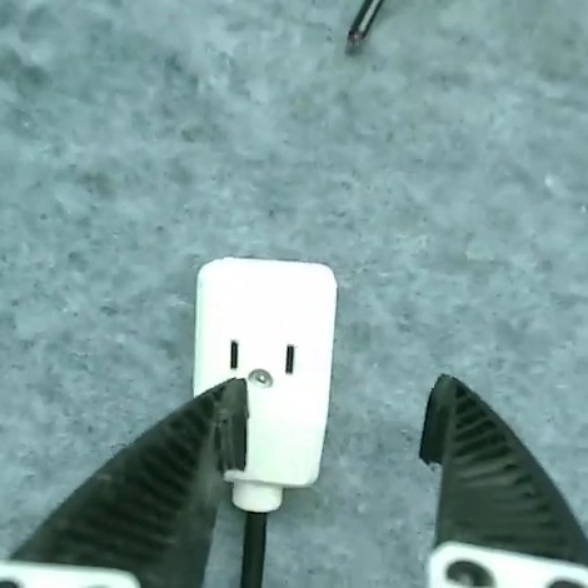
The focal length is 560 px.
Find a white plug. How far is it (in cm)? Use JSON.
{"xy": [264, 312], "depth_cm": 12.7}
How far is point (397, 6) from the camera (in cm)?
13.1
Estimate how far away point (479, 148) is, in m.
0.135
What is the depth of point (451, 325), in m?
0.138
